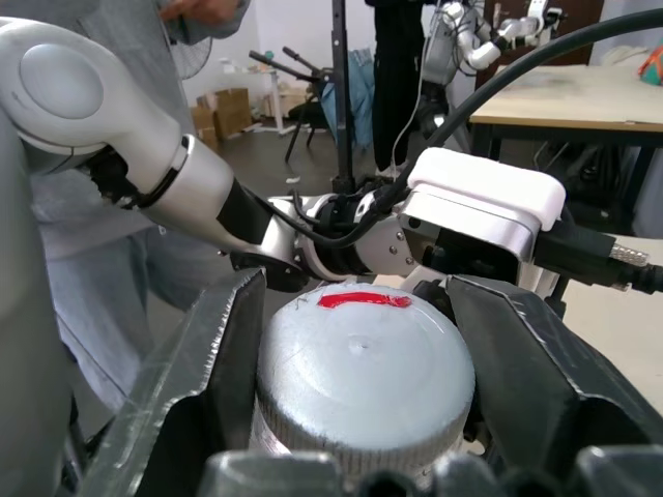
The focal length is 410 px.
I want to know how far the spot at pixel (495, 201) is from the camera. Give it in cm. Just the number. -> 13.0
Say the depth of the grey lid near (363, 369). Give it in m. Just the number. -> 0.080
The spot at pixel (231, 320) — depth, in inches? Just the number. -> 2.8
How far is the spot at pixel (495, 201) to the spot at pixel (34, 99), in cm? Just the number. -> 22.8
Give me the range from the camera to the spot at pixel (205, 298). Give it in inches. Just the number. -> 3.0
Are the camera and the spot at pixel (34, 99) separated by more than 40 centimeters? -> No
